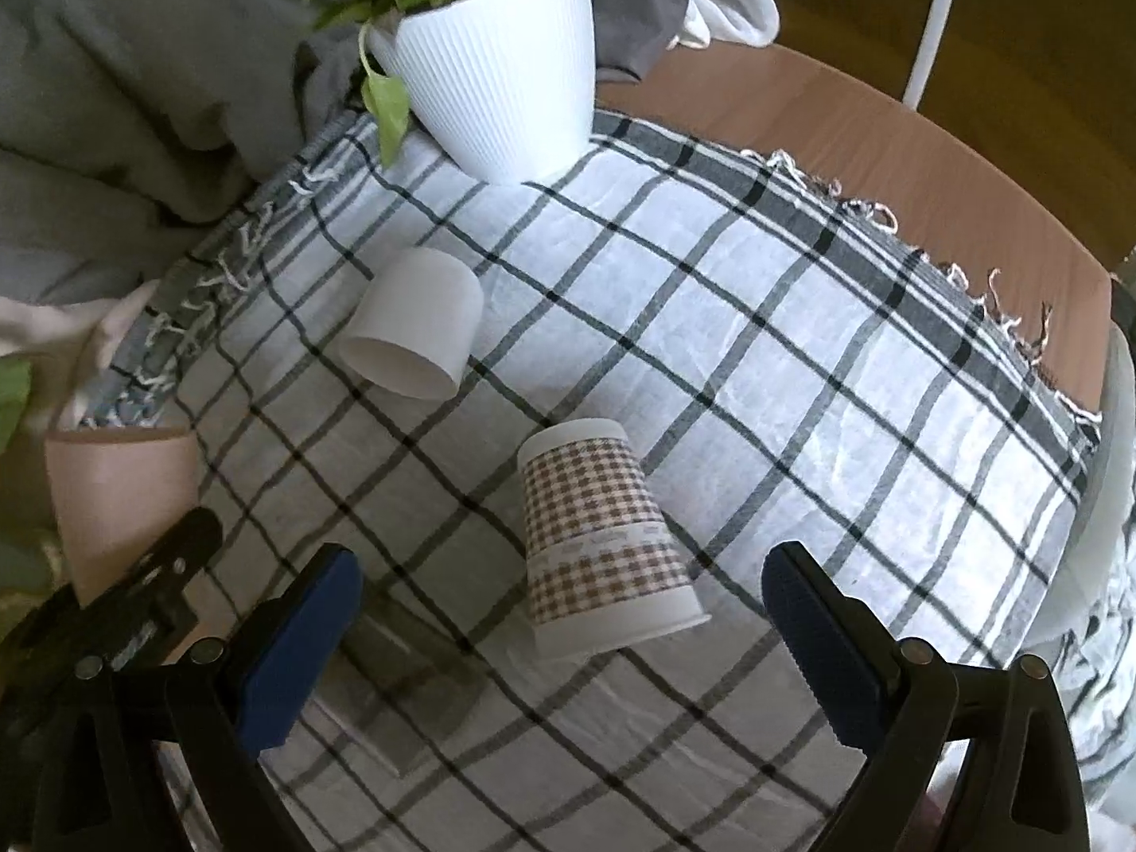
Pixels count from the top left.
1. left or right: which way does the white cup at column 414, row 325 go to reach the gingham cup at column 601, row 536?
right
2. If the robot picked up the white cup at column 414, row 325 and carried it over to the gingham cup at column 601, row 536, would it move up or down in the image?
down
3. Estimate the width of the gingham cup at column 601, row 536: is it above 4.4 cm?
yes
